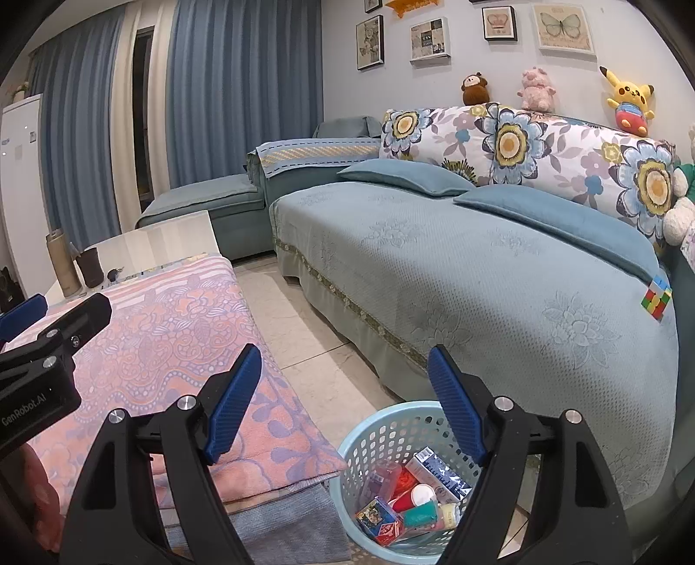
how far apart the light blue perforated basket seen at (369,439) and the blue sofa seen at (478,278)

32.2 centimeters.

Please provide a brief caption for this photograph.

Gripper in a tidy living room

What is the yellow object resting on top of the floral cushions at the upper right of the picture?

A Pikachu plush toy

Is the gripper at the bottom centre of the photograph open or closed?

The gripper is open.

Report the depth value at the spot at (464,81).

96.9 centimeters.

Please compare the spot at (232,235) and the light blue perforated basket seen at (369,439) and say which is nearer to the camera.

The light blue perforated basket seen at (369,439).

